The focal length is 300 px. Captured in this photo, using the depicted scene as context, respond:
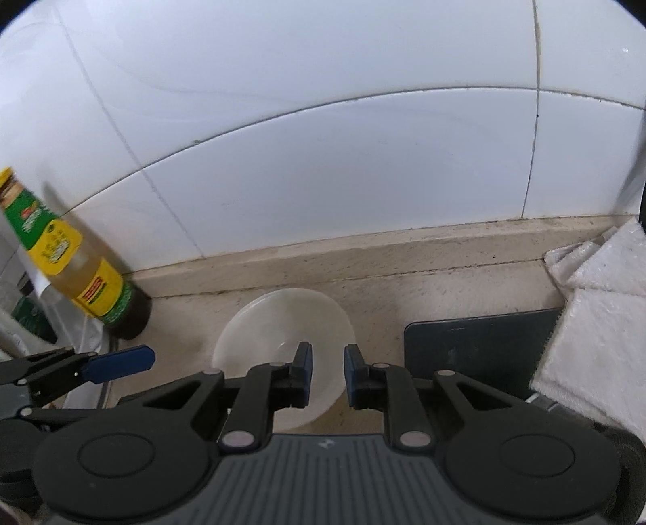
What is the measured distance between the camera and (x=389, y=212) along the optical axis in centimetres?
24.8

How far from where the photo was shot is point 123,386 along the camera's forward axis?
0.29m

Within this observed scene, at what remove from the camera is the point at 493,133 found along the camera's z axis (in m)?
0.18

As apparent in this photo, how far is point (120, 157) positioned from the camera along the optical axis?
0.21 meters

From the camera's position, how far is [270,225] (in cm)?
27.1

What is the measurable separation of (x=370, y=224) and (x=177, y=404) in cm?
22.1

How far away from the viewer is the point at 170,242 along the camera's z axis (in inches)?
11.79

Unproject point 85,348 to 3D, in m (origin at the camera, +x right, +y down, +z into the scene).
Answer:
(-0.284, 0.082, 0.265)

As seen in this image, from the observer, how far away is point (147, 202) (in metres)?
0.25

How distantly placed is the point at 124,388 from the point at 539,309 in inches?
17.59

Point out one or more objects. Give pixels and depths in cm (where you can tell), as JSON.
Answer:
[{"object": "bowl", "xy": [275, 327], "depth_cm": 25.5}, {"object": "white cloth", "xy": [598, 323]}, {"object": "black cooktop", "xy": [477, 343], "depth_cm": 21.5}]

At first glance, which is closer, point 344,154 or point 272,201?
point 344,154

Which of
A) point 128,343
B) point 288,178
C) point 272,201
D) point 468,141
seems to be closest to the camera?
point 468,141

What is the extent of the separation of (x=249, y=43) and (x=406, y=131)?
0.405 feet

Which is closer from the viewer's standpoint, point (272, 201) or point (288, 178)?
point (288, 178)

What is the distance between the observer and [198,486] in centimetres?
3.9

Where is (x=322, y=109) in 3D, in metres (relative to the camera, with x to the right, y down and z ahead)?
(-0.002, -0.115, 0.181)

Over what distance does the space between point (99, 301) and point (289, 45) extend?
1.046 feet
